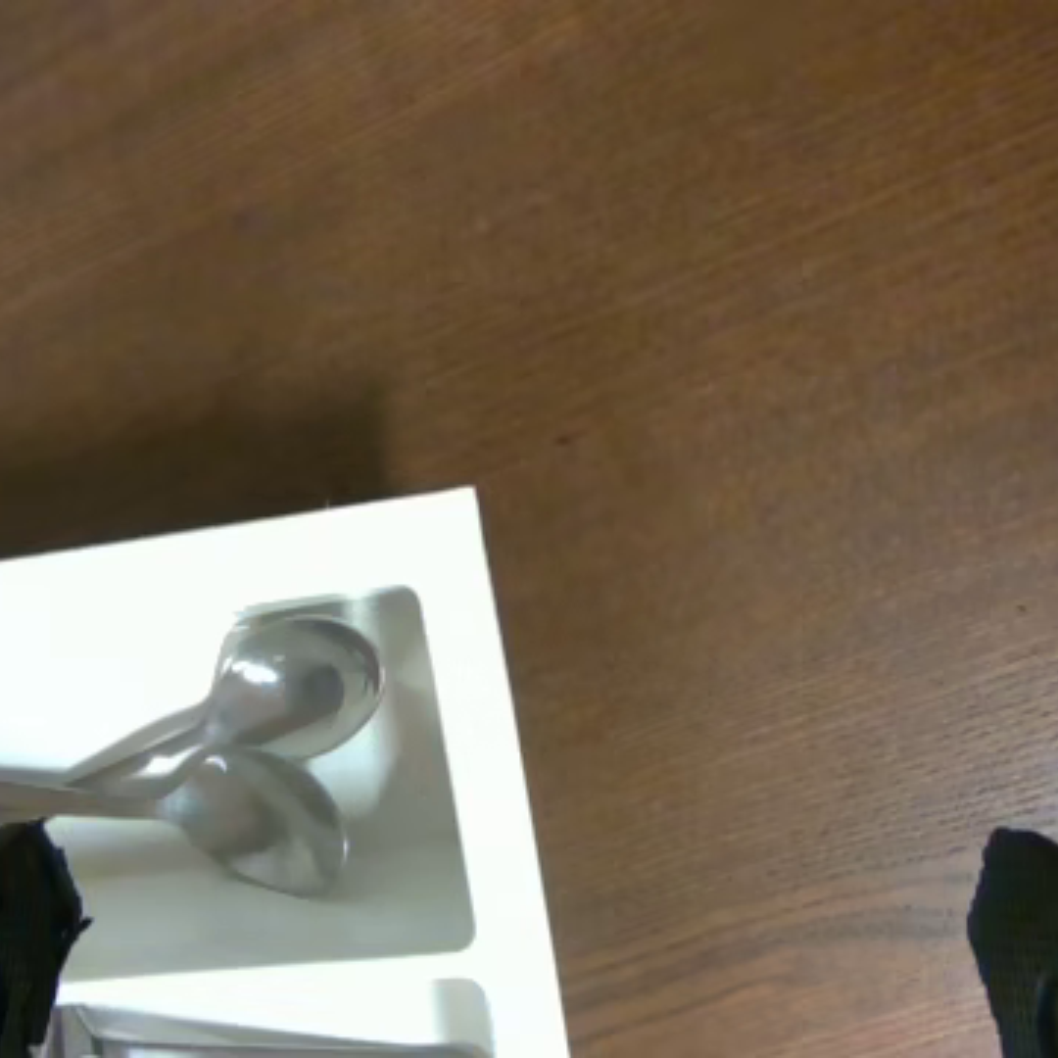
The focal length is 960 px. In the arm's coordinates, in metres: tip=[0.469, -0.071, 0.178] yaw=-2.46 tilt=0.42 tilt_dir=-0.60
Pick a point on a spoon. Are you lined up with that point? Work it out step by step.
Spoon: at (242, 797)
Where the gripper would land: (597, 630)
Gap right in the picture ~ -0.102 m
Gap up in the picture ~ -0.050 m
Picture right, in the arm's axes = (cos(yaw), sin(yaw)) = (cos(-2.46), sin(-2.46)) = (-0.777, -0.630)
Picture up, in the arm's axes = (-sin(yaw), cos(yaw)) = (0.630, -0.777)
Move = gap right * picture right + gap up * picture up = -0.102 * (-0.777, -0.630) + (-0.050) * (0.630, -0.777) = (0.048, 0.103) m
Target = tip + move = (0.469, -0.071) + (0.048, 0.103) = (0.517, 0.032) m
Distance to move = sqrt(0.048**2 + 0.103**2) = 0.114 m
Lined up (within 0.02 m)? 0.114 >= 0.02, so no
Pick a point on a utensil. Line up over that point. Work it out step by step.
Utensil: at (295, 695)
Where the gripper would land: (597, 630)
Gap right in the picture ~ -0.086 m
Gap up in the picture ~ -0.018 m
Picture right, in the arm's axes = (cos(yaw), sin(yaw)) = (cos(-2.46), sin(-2.46)) = (-0.777, -0.630)
Picture up, in the arm's axes = (-sin(yaw), cos(yaw)) = (0.630, -0.777)
Move = gap right * picture right + gap up * picture up = -0.086 * (-0.777, -0.630) + (-0.018) * (0.630, -0.777) = (0.055, 0.068) m
Target = tip + move = (0.469, -0.071) + (0.055, 0.068) = (0.524, -0.003) m
Distance to move = sqrt(0.055**2 + 0.068**2) = 0.087 m
Lined up before moving (within 0.02 m)? 0.087 >= 0.02, so no
